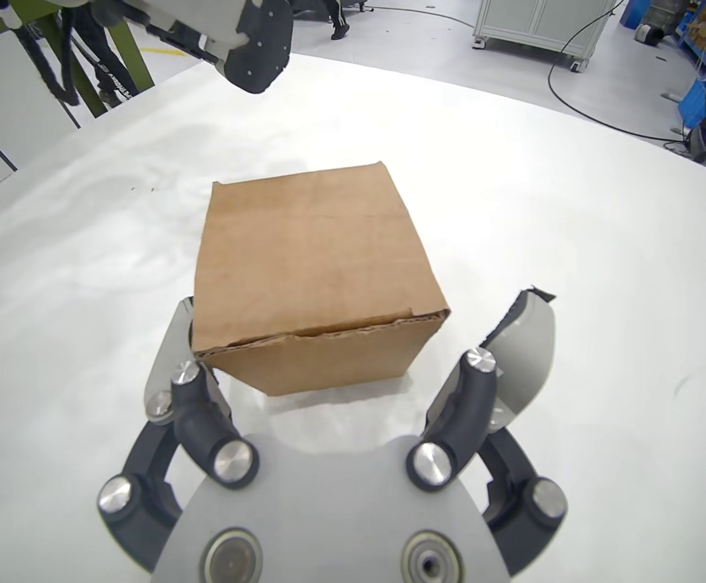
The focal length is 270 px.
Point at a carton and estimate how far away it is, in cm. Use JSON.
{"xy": [314, 265], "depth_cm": 9.6}
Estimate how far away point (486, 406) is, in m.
0.07
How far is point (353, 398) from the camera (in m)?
0.16
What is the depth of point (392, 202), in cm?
11.0
